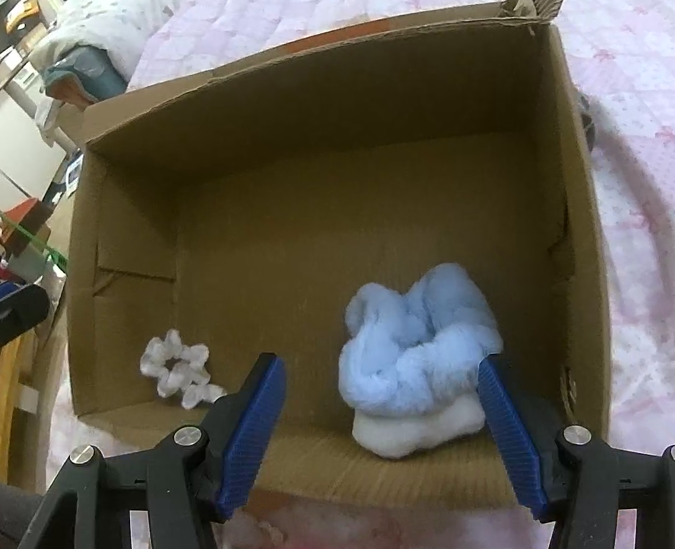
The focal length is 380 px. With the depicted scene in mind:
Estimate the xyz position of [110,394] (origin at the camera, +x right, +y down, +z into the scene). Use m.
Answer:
(-0.158, 0.081, 0.220)

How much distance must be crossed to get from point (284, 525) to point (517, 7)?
33.0 cm

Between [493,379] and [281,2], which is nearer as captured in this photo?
[493,379]

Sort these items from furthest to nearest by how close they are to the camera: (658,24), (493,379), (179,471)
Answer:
1. (658,24)
2. (493,379)
3. (179,471)

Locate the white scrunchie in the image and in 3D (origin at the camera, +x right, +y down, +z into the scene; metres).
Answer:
[178,370], at (-0.114, 0.067, 0.247)

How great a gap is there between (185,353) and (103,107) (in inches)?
7.50

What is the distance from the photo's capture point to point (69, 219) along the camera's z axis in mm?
1689

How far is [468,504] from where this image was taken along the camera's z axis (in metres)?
0.110

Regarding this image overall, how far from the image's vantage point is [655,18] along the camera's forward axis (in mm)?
265

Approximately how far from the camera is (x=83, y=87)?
1.416ft

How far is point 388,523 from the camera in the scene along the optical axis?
0.175 metres

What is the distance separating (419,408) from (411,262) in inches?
3.81

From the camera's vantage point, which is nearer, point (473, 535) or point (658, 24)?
point (473, 535)

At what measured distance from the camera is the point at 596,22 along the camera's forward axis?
0.972 ft

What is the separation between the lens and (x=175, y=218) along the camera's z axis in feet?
0.972

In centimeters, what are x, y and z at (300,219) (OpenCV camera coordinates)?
(-2.5, -3.6, 25.4)

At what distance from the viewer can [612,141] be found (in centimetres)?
21.9

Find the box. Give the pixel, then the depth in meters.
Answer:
(77, 268), 0.207 meters

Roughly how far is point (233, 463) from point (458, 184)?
0.194 meters
